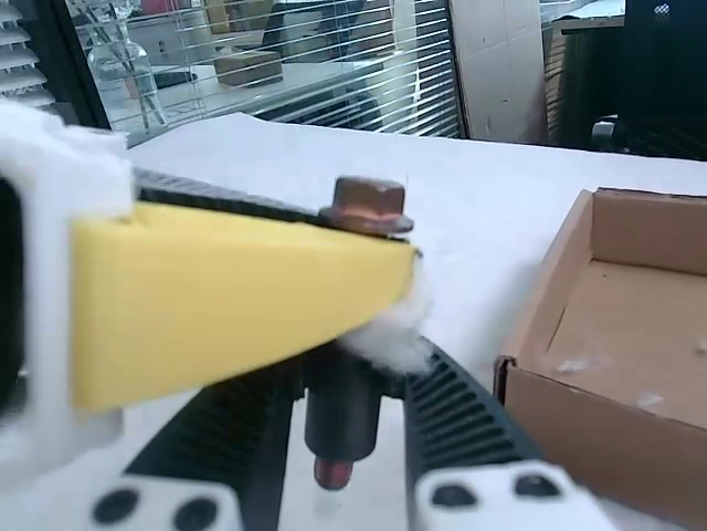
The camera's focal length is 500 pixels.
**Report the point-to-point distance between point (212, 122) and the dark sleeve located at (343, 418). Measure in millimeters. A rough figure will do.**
590

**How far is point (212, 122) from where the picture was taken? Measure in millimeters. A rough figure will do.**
635

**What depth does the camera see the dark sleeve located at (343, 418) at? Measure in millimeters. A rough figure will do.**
119

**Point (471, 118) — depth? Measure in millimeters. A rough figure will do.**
1059

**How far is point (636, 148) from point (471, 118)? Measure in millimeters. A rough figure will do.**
440

